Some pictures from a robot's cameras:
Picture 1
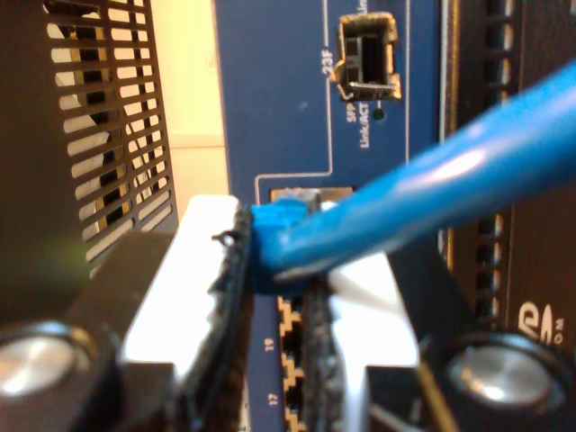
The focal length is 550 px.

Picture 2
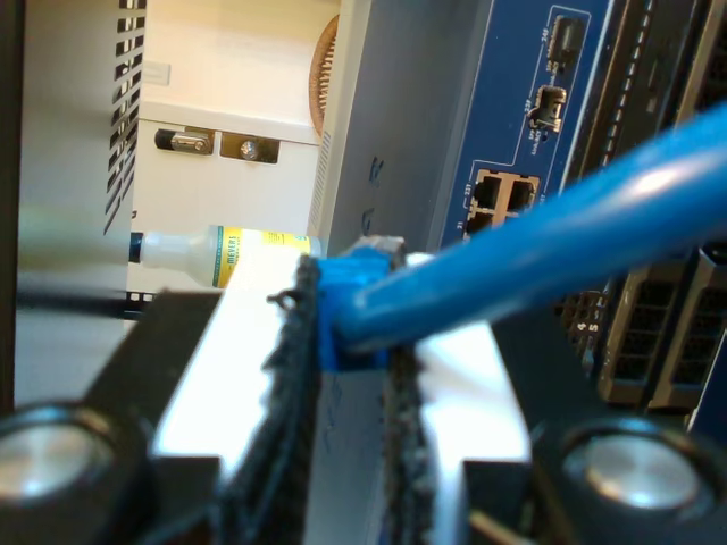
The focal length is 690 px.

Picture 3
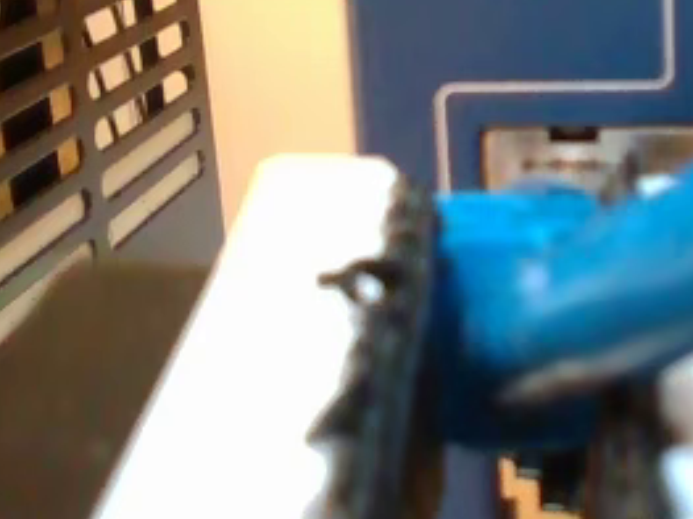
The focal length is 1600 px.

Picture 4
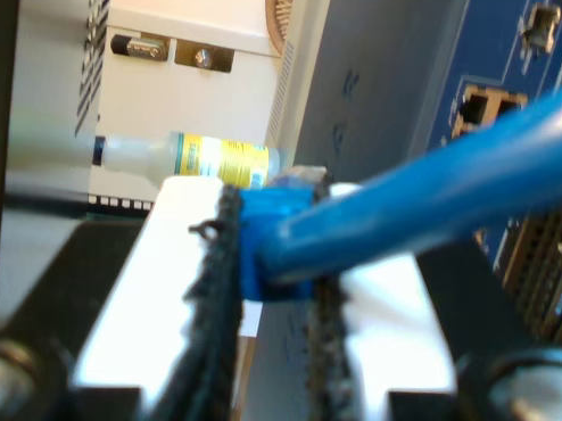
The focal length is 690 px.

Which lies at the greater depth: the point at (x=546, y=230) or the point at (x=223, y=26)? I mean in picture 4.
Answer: The point at (x=223, y=26)
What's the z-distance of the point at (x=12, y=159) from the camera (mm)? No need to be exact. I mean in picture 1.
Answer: 287 millimetres
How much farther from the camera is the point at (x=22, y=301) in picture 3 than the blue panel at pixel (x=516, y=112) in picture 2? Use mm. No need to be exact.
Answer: 151 millimetres
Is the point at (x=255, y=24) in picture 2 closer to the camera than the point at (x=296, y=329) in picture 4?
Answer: No
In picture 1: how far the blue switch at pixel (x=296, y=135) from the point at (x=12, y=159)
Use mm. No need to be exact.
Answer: 229 millimetres
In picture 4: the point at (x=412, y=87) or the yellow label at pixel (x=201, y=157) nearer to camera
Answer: The point at (x=412, y=87)
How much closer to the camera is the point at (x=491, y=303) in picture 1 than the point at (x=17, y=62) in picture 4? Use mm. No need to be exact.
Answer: 142 millimetres
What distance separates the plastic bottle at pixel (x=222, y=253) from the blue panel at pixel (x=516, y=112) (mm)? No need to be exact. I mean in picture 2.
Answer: 520 millimetres
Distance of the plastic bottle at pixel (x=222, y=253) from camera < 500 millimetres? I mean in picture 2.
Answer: No
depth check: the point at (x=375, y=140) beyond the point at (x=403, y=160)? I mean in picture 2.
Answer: Yes
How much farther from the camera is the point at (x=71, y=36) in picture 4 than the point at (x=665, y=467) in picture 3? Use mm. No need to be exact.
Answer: 308 millimetres
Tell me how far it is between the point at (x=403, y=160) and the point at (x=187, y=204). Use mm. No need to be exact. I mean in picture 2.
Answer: 2430 millimetres
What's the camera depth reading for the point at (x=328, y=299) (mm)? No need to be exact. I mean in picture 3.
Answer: 90 millimetres
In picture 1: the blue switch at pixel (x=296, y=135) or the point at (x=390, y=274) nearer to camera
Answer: The point at (x=390, y=274)
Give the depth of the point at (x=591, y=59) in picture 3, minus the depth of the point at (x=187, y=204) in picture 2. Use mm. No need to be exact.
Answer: -2532 millimetres
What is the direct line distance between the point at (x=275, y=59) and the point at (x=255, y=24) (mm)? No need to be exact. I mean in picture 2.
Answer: 139 millimetres
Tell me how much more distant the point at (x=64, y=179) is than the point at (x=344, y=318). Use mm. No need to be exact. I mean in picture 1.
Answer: 262 millimetres
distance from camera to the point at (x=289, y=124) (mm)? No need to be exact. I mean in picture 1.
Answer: 111 millimetres
